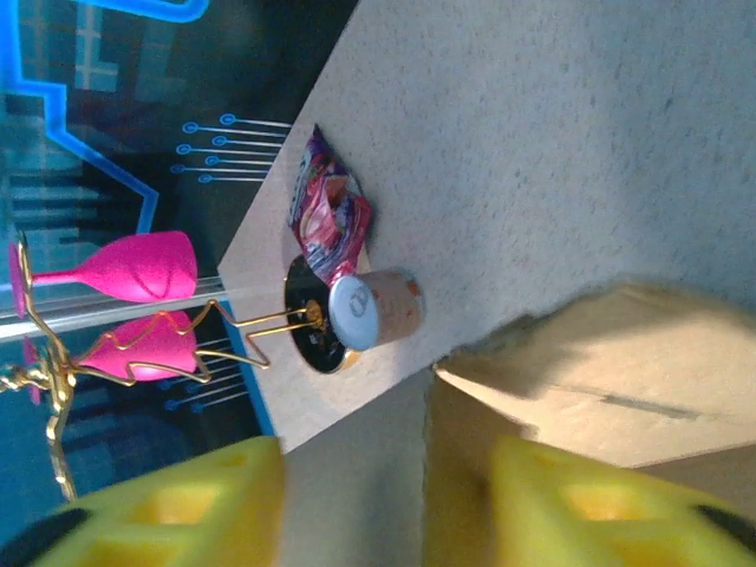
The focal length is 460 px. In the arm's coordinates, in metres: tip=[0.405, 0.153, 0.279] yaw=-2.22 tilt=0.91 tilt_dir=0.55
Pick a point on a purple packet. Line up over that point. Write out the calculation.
Purple packet: at (332, 217)
Spot straight below the gripper: (745, 294)
Offset right in the picture ≈ -0.360 m
Offset up in the picture ≈ 0.042 m
Picture right, in the arm's axes = (cos(yaw), sin(yaw)) = (cos(-2.22), sin(-2.22)) = (-0.605, -0.797)
Picture up, in the arm's axes = (-sin(yaw), cos(yaw)) = (0.797, -0.605)
Move = offset right * picture right + offset up * picture up = -0.360 * (-0.605, -0.797) + 0.042 * (0.797, -0.605) = (0.251, 0.262) m
Target = tip + move = (0.405, 0.153) + (0.251, 0.262) = (0.656, 0.415) m
Length of the move = sqrt(0.251^2 + 0.262^2) = 0.363 m
Already lined up (within 0.02 m)? 0.363 >= 0.02, so no
